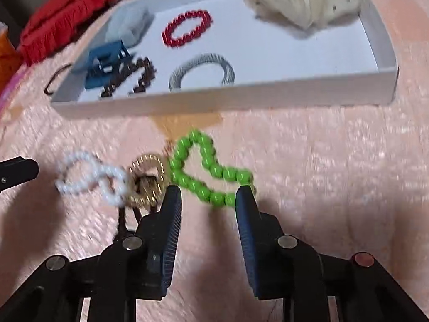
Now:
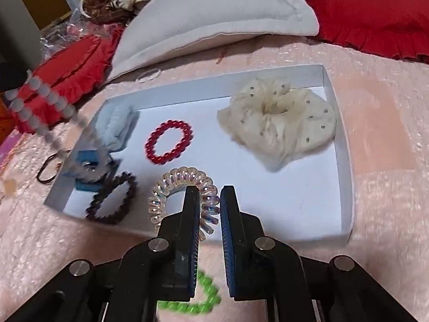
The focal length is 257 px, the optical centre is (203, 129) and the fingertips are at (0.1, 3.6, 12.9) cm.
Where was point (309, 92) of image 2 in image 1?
out of view
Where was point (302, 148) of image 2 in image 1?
[329, 16]
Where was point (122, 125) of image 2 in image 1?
[137, 22]
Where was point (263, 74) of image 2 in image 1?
out of view
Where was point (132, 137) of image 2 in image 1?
[148, 34]
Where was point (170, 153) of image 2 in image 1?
[189, 34]
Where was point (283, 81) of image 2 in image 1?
out of view
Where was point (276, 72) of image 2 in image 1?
out of view
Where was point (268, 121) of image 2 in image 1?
out of view
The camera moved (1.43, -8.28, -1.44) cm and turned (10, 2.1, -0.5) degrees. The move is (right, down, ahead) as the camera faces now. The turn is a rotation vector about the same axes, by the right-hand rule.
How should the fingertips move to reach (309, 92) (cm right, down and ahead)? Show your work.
Same point in image 1: out of view, so can't triangulate
Depth ≈ 25.6 cm
Right of the camera ≈ 11.3 cm
Down from the camera ≈ -3.9 cm
Offset = (right, down, depth) - fingertips = (11.3, -3.9, 25.6) - (0.1, 3.6, 12.9) = (11.2, -7.5, 12.7) cm
If I closed now, would that point be between the fingertips? no
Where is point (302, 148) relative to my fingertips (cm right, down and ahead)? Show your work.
Same point in image 1: (329, 16)
Lens distortion: too large to triangulate
Depth ≈ 22.8 cm
Right of the camera ≈ 9.2 cm
Down from the camera ≈ 1.8 cm
Offset = (right, down, depth) - fingertips = (9.2, 1.8, 22.8) - (0.1, 3.6, 12.9) = (9.1, -1.8, 9.9) cm
If I closed now, would that point be between the fingertips? no
